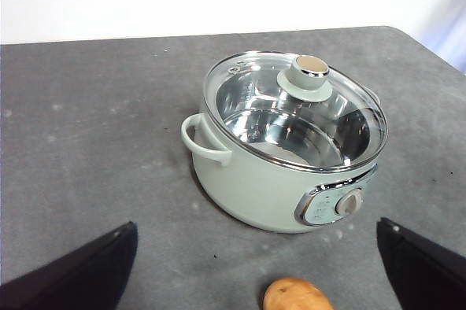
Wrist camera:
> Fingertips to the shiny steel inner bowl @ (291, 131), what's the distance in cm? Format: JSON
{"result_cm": 43.9}
